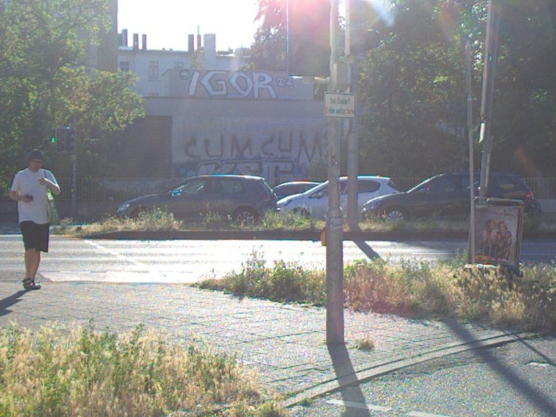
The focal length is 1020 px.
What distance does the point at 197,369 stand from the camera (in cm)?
760

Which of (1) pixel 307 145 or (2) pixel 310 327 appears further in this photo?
(1) pixel 307 145

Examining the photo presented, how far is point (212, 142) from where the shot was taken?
5019 centimetres

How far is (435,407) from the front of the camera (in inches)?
275

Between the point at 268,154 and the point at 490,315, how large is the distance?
4016cm

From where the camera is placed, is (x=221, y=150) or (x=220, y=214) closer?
(x=220, y=214)

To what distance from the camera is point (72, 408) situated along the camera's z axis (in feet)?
19.9

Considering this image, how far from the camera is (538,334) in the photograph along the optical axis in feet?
33.1

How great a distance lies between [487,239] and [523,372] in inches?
220

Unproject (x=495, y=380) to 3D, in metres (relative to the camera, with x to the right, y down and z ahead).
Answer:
(1.68, 1.26, 7.85)

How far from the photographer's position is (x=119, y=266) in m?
17.4

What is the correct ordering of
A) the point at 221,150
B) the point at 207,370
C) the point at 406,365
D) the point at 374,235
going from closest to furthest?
1. the point at 207,370
2. the point at 406,365
3. the point at 374,235
4. the point at 221,150

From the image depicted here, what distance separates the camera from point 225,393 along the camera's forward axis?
6.99 m

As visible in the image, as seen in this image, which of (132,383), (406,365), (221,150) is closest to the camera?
(132,383)

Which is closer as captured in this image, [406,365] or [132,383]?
[132,383]

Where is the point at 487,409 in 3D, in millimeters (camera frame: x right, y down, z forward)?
(1400, 1282, 6816)

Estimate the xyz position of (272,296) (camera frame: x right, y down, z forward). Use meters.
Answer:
(-0.06, 1.07, 13.13)

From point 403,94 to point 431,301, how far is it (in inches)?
1132

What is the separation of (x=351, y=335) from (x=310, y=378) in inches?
79.1

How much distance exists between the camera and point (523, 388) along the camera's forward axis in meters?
7.61

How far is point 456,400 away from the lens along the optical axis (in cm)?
709

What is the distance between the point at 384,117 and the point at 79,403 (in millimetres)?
34256

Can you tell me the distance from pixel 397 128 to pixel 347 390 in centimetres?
3220
